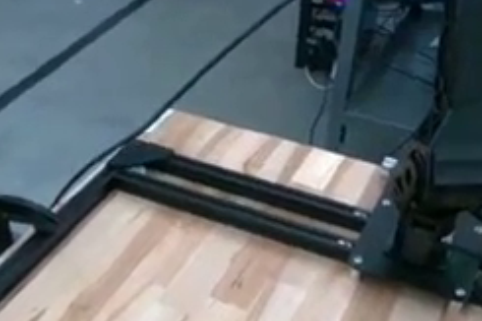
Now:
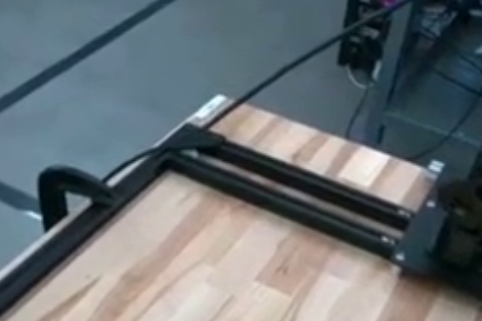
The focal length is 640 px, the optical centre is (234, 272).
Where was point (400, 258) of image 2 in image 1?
[358, 261]
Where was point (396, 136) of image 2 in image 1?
[360, 136]
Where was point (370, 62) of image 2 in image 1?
[328, 62]
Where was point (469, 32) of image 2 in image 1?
[421, 26]
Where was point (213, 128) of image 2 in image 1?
[161, 143]
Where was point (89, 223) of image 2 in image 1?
[34, 252]
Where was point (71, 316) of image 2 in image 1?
out of view
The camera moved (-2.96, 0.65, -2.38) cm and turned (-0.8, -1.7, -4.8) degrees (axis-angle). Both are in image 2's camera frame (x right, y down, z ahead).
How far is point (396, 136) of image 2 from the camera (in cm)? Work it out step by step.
In image 1: (360, 136)
Lens distortion: small
Without the rotation = (360, 136) rotated by (0.8, 1.7, 4.8) degrees = (392, 138)
Disparity in x = 392 - 396 = -4 px, too small to triangulate
Estimated depth ≈ 224.6 cm
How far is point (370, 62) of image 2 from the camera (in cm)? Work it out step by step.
In image 1: (328, 62)
Lens distortion: small
Without the rotation = (328, 62) rotated by (0.8, 1.7, 4.8) degrees = (366, 60)
Disparity in x = 366 - 370 = -4 px, too small to triangulate
Estimated depth ≈ 277.6 cm
